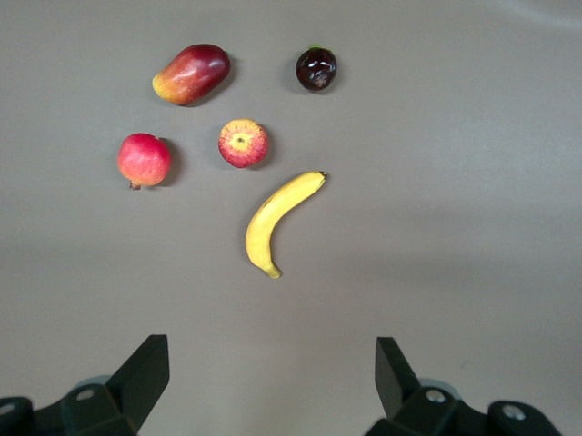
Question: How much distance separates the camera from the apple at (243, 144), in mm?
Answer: 511 mm

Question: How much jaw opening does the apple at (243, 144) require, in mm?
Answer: 71 mm

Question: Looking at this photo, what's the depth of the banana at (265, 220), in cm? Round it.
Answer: 55 cm

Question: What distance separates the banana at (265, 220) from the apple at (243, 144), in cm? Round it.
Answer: 12 cm

